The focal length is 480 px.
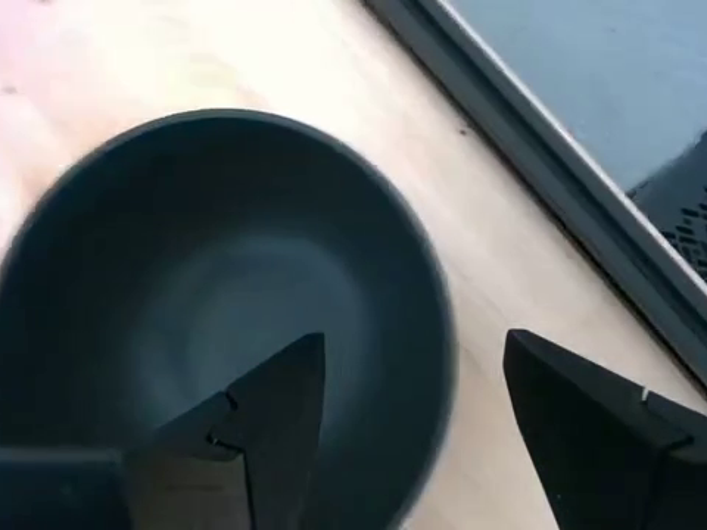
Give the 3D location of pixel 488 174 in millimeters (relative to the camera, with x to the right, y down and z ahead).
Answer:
(59, -39, 206)

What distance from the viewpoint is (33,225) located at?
15.5 centimetres

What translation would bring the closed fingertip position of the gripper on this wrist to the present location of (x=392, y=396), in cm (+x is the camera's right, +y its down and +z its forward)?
(-0.1, 2.4, 4.8)

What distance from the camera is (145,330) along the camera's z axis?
0.613 feet

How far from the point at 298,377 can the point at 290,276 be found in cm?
11.1

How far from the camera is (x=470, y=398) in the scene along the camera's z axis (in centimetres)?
19.6

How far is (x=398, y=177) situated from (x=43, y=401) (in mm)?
159

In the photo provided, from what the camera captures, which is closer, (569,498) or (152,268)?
(569,498)

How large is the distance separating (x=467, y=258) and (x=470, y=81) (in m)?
0.073

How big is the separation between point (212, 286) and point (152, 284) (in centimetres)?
2.2

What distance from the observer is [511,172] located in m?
0.204

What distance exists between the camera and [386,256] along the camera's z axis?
0.156 m

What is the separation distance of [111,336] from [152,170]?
0.066m

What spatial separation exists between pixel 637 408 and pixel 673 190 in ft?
1.563

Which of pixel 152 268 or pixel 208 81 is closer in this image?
pixel 152 268

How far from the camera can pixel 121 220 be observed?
17.0 cm

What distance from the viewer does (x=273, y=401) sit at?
7.1 centimetres

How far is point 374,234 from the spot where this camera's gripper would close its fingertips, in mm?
56

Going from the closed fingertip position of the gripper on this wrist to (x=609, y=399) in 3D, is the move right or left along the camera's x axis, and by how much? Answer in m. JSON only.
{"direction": "right", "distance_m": 0.024}

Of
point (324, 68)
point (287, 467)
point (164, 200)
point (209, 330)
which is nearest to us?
point (287, 467)

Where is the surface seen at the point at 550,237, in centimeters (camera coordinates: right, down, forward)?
(8.3, -1.1, 19.8)

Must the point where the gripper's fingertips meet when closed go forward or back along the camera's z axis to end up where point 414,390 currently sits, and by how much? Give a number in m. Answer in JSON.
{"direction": "forward", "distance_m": 0.038}

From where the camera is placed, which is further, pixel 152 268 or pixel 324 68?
pixel 324 68

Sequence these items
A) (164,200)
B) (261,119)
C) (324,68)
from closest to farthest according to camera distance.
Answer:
(261,119) → (164,200) → (324,68)

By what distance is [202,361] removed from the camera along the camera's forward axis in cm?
19.1

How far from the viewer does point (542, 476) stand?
3.43 inches

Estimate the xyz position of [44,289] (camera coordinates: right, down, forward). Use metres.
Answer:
(-0.104, 0.008, 0.163)
